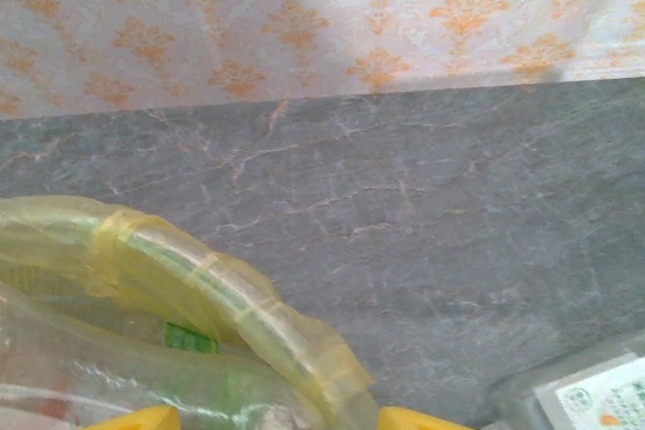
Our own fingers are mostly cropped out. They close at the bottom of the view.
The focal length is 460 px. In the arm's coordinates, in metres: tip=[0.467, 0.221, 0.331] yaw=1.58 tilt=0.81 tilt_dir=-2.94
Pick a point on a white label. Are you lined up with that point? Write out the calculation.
White label: pixel (602, 405)
Going straight down, the gripper lands at: (350, 418)
Error right in the image ≈ 0.173 m
Error up in the image ≈ 0.008 m
Image right, in the arm's axes = (cos(yaw), sin(yaw)) = (cos(1.58), sin(1.58)) = (-0.009, 1.000)
Image up, in the arm's axes = (-sin(yaw), cos(yaw)) = (-1.000, -0.009)
Move = error right * image right + error up * image up = 0.173 * (-0.009, 1.000) + 0.008 * (-1.000, -0.009) = (-0.010, 0.173) m
Goal = tip + move = (0.467, 0.221) + (-0.010, 0.173) = (0.457, 0.394) m
Distance to move = sqrt((-0.010)^2 + 0.173^2) = 0.173 m
Lined up (within 0.02 m)? 0.173 >= 0.02, so no
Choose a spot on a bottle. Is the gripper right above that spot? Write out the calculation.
Bottle: pixel (573, 408)
Going straight down, the gripper lands at: (350, 418)
Error right in the image ≈ 0.155 m
Error up in the image ≈ 0.006 m
Image right, in the arm's axes = (cos(yaw), sin(yaw)) = (cos(1.58), sin(1.58)) = (-0.009, 1.000)
Image up, in the arm's axes = (-sin(yaw), cos(yaw)) = (-1.000, -0.009)
Move = error right * image right + error up * image up = 0.155 * (-0.009, 1.000) + 0.006 * (-1.000, -0.009) = (-0.007, 0.155) m
Goal = tip + move = (0.467, 0.221) + (-0.007, 0.155) = (0.460, 0.376) m
Distance to move = sqrt((-0.007)^2 + 0.155^2) = 0.155 m
Lined up (within 0.02 m)? 0.155 >= 0.02, so no
